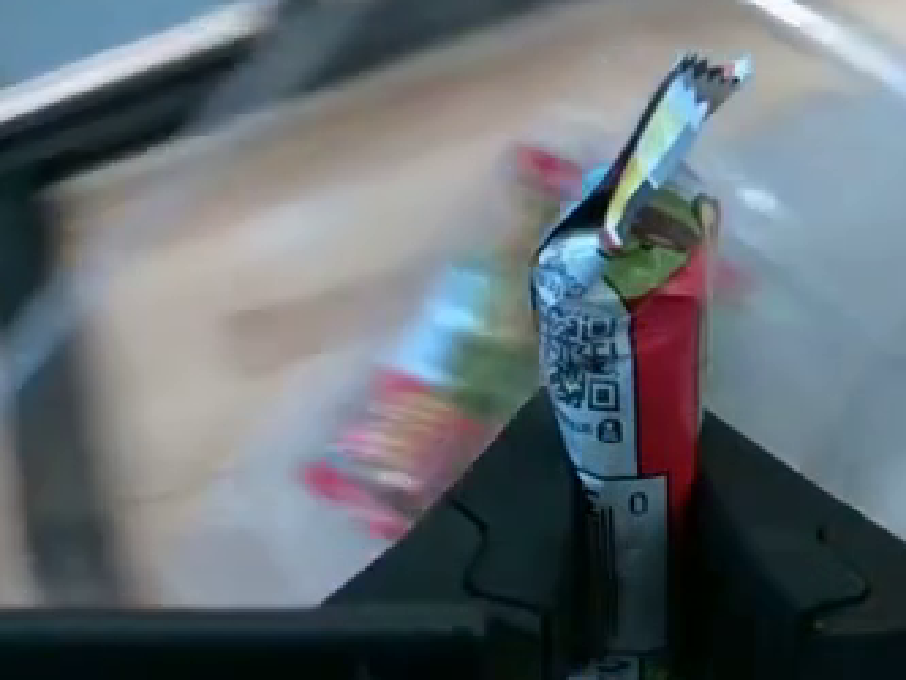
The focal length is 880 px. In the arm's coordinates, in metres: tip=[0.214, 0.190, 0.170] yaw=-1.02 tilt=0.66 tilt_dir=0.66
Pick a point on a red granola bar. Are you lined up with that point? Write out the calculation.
Red granola bar: pixel (627, 376)
Going straight down, the gripper lands at: (626, 438)
Error right in the picture ≈ 0.000 m
Error up in the picture ≈ 0.000 m
Picture right, in the arm's axes = (cos(yaw), sin(yaw)) = (cos(-1.02), sin(-1.02)) = (0.523, -0.852)
Picture up, in the arm's axes = (-sin(yaw), cos(yaw)) = (0.852, 0.523)
Move = error right * picture right + error up * picture up = 0.000 * (0.523, -0.852) + 0.000 * (0.852, 0.523) = (0.000, 0.000) m
New position = tip + move = (0.214, 0.190) + (0.000, 0.000) = (0.214, 0.190) m
Length of the move = sqrt(0.000^2 + 0.000^2) = 0.000 m
Lined up (within 0.02 m)? 0.000 < 0.02, so yes
